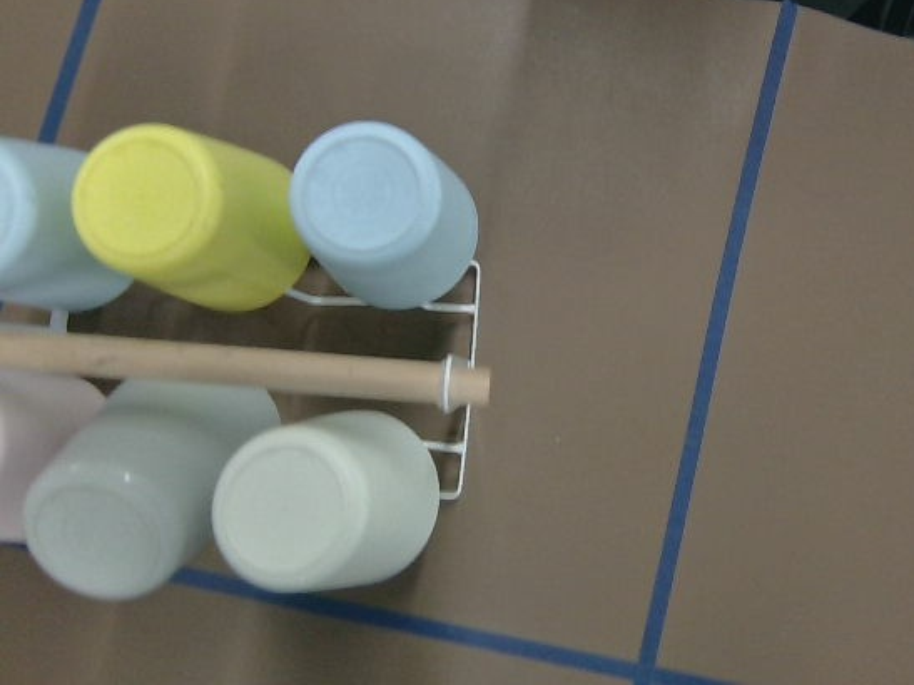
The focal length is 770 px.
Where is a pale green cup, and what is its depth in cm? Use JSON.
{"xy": [326, 518], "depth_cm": 26.7}
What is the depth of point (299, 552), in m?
0.264
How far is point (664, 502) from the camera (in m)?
0.436
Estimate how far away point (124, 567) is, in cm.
27.1
